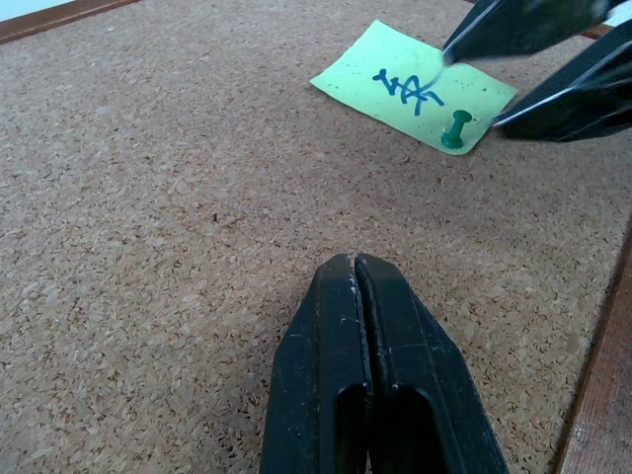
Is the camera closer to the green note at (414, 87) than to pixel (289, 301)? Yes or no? No.
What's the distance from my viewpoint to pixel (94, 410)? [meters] Around 0.085 meters.
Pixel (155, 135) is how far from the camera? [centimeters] It's roughly 14.2 centimeters from the lens.
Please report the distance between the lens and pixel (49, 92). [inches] The camera is 6.1 inches from pixel (49, 92).
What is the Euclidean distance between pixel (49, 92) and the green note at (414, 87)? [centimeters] That's roughly 15.2 centimeters.
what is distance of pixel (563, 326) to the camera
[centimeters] It's about 10.3 centimeters away.
